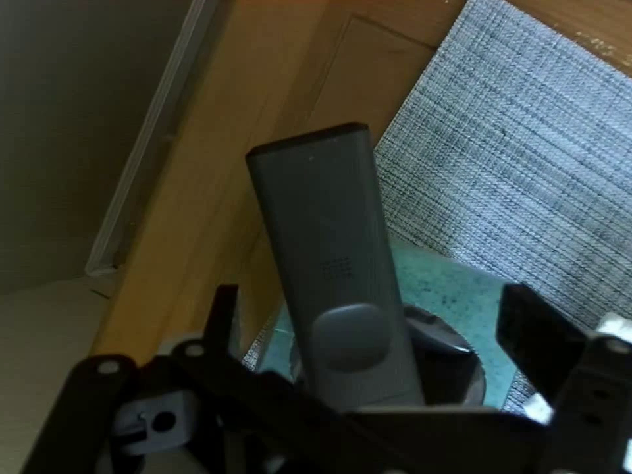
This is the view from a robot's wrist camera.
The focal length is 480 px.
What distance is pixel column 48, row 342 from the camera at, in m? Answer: It's 0.588 m away.
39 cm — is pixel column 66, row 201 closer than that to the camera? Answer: Nope
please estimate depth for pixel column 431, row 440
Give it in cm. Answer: Its depth is about 9.0 cm.
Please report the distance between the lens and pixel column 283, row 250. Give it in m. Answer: Around 0.198 m.
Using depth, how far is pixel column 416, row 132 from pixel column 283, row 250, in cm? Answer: Somewhere around 19.0 cm.
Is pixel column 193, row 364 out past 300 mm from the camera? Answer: Nope
